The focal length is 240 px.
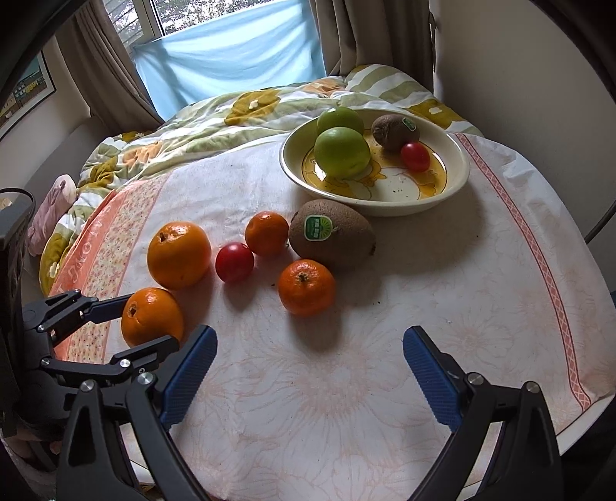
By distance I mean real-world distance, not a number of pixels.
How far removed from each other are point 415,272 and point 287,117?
2.409ft

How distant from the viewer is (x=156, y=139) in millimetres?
897

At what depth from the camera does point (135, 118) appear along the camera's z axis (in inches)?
39.68

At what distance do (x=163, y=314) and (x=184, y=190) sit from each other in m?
0.210

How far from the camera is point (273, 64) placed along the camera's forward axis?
1027 millimetres

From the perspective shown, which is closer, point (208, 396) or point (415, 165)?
point (208, 396)

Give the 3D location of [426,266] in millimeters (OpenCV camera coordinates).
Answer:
(92, 3, 169)

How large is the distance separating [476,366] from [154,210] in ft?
1.296

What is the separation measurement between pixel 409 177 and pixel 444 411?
21.8 centimetres

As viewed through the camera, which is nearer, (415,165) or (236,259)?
(236,259)

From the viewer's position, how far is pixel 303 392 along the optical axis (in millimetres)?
136

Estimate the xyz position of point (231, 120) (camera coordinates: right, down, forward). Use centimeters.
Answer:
(-31.0, -56.9, 78.5)

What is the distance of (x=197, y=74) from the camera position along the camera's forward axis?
1.002 metres

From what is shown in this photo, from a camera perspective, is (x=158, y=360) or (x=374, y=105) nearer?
(x=158, y=360)

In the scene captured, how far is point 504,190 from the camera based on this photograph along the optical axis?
19.7 cm

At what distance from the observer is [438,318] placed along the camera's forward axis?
0.146 metres

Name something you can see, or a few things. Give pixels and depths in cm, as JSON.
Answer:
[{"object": "floral cloth", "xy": [347, 385], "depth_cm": 13.4}, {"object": "cream bowl", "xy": [458, 177], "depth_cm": 17.7}, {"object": "striped flowered quilt", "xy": [216, 120], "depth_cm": 82.2}]

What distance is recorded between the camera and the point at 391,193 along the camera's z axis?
0.208 metres
